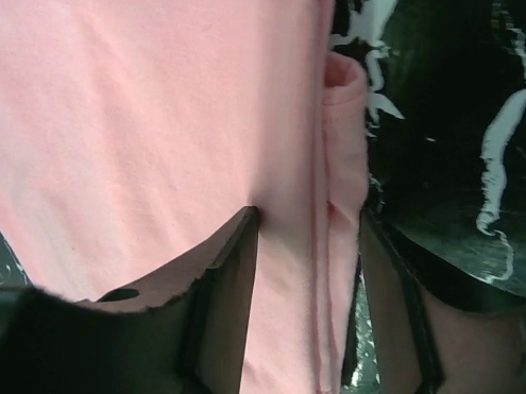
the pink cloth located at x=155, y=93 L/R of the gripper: left
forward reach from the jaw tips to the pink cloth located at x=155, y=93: 0.030 meters
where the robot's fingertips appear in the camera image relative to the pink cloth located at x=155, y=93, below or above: below
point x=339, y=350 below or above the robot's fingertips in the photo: below
